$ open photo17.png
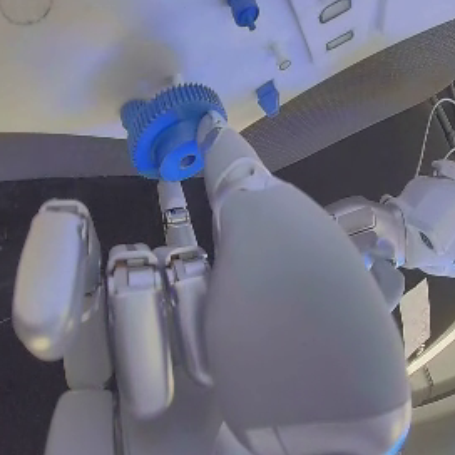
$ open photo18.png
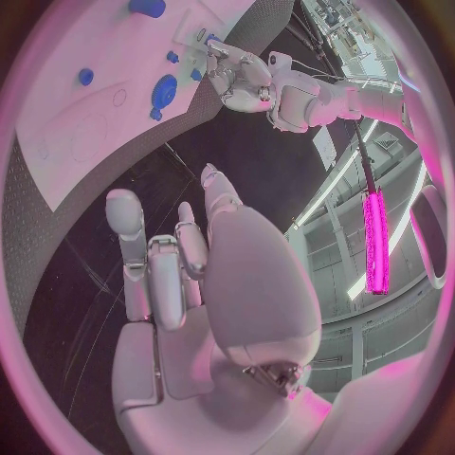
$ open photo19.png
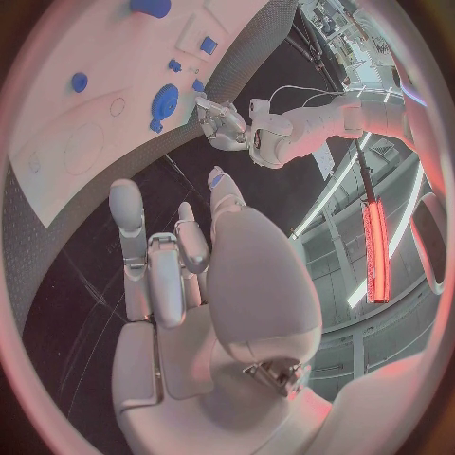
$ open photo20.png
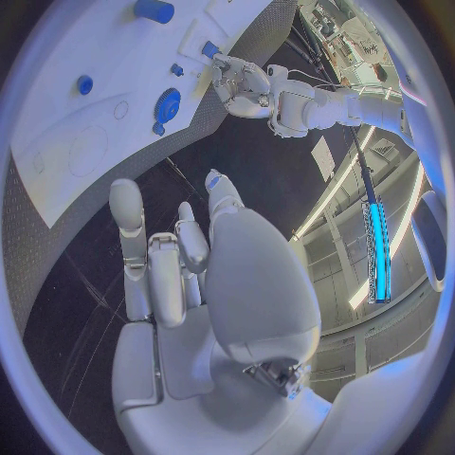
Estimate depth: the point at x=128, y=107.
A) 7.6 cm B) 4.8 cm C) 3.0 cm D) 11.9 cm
D)
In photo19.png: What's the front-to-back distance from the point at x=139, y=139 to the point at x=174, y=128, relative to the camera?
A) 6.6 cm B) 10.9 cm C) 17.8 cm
B)
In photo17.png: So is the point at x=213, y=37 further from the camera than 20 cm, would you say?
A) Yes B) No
B)
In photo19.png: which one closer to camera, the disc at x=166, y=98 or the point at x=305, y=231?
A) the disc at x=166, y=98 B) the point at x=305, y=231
A)
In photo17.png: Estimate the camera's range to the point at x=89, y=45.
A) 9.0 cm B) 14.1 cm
A)
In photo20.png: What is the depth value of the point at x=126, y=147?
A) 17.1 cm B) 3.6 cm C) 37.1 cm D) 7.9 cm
A)
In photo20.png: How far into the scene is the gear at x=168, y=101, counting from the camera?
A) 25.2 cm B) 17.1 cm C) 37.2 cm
B)
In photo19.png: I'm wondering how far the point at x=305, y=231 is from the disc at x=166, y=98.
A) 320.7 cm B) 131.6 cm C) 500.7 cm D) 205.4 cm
A)
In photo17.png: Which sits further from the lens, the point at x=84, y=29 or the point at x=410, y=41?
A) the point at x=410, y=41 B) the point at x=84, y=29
A)
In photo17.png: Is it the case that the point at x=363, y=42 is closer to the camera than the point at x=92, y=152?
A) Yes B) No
A)
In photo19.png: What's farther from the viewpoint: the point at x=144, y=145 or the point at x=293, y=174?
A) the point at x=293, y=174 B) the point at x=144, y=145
A)
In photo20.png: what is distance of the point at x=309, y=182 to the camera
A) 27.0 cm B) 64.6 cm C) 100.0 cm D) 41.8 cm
C)
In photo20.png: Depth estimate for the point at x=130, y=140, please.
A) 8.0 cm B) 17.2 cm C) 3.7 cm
B)
